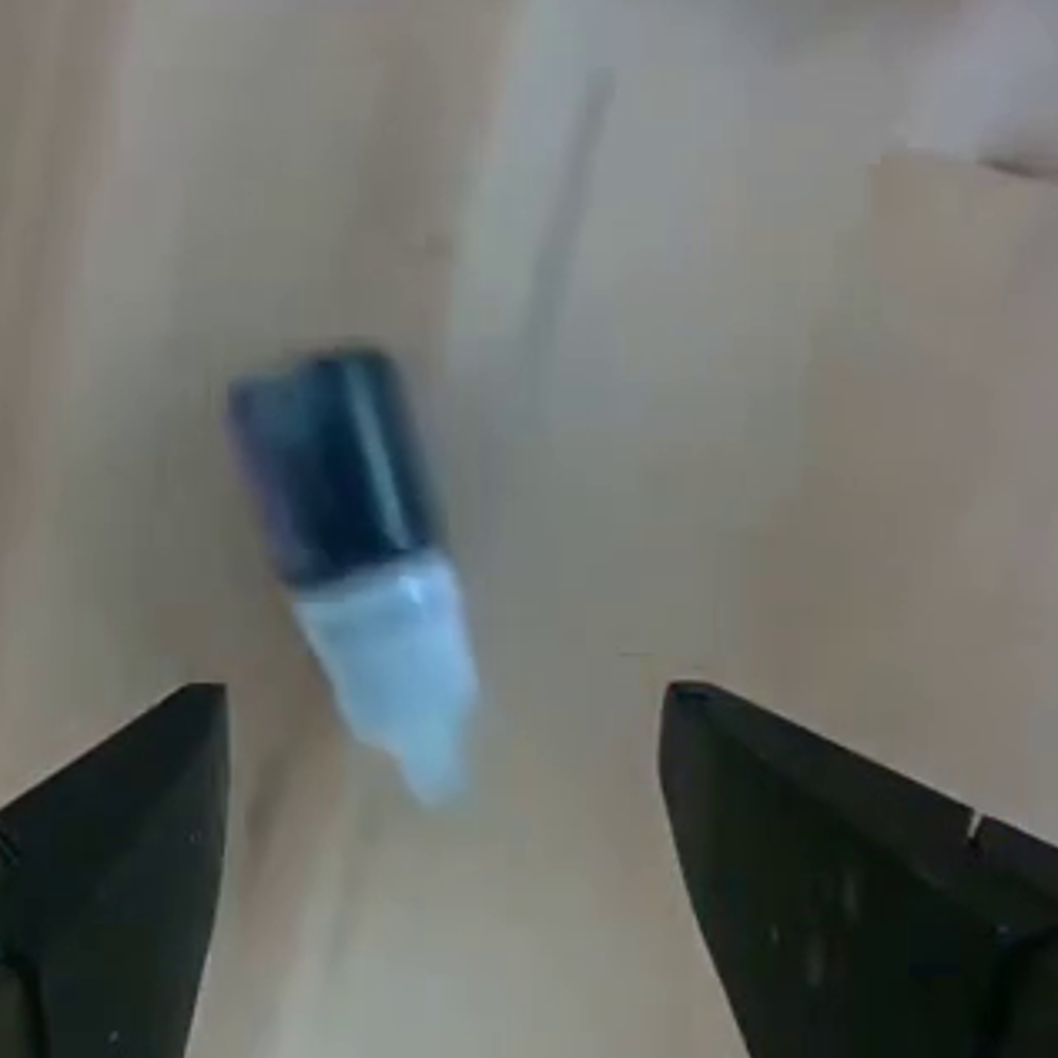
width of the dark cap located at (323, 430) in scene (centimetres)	2
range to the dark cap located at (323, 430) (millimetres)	112
